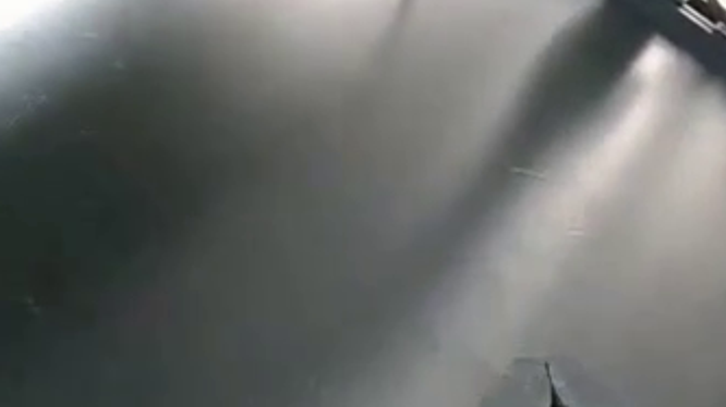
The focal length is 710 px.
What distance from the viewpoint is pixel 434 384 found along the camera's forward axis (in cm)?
27.0

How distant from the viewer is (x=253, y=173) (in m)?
0.319

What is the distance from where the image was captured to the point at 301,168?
328mm

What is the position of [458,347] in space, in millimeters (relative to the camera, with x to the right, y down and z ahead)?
(40, 59, 286)

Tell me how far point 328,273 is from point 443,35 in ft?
0.676

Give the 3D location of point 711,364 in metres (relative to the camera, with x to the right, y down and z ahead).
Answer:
(0.171, 0.079, 0.320)

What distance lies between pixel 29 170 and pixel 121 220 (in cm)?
3.8

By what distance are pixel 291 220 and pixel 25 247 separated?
0.095 m

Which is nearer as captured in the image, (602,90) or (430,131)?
(430,131)

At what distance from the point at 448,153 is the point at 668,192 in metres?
0.145

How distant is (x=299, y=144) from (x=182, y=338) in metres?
0.116

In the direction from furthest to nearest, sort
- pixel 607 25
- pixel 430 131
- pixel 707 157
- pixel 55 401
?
pixel 607 25
pixel 707 157
pixel 430 131
pixel 55 401

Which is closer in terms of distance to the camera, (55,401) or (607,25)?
(55,401)

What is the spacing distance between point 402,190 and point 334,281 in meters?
0.067

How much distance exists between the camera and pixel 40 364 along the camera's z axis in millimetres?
238

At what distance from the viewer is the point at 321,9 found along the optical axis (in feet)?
1.367

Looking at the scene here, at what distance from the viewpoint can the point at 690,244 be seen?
14.84 inches

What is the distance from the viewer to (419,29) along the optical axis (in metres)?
0.436

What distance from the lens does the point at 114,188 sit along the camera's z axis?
29.3cm

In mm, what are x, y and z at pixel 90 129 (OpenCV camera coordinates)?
(-107, -29, 309)

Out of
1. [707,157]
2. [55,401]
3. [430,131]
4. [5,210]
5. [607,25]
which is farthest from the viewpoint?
[607,25]

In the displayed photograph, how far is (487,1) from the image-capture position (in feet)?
1.594

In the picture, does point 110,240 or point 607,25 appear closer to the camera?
point 110,240
